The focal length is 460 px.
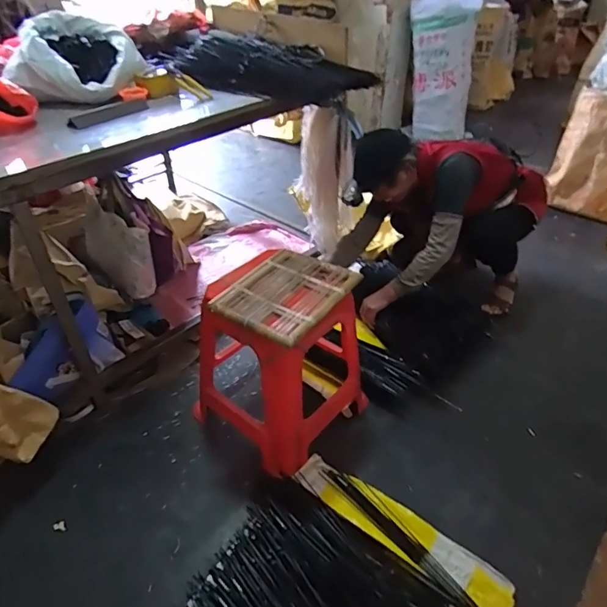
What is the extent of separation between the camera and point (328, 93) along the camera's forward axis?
1334mm

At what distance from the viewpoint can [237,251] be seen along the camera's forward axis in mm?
2011

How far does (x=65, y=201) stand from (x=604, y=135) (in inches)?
86.02

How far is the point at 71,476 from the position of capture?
117.7cm

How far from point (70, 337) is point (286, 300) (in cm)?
58.8

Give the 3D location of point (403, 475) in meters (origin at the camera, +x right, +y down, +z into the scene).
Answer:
(0.264, 0.452, 1.204)

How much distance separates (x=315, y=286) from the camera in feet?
3.525

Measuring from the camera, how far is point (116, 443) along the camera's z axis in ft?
4.131

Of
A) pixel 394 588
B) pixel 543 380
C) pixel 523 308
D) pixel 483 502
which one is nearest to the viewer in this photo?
pixel 394 588

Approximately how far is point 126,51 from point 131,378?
96.5 cm

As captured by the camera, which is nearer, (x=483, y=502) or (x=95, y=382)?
(x=483, y=502)

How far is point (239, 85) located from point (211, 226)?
82.1 centimetres

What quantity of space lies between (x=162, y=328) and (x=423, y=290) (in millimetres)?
953

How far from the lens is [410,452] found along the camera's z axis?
1.252m

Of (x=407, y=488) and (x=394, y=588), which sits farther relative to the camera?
(x=407, y=488)

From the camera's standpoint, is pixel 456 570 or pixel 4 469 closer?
pixel 456 570

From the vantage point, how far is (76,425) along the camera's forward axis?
4.183ft

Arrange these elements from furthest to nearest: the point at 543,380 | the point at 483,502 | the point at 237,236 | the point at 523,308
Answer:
1. the point at 237,236
2. the point at 523,308
3. the point at 543,380
4. the point at 483,502

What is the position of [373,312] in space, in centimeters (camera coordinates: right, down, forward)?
(23.7, 3.0, 155.4)

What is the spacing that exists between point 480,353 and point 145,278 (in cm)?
107.9

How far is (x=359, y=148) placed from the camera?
4.746ft

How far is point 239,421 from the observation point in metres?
1.189

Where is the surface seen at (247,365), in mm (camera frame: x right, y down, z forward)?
(-186, 204, 1507)
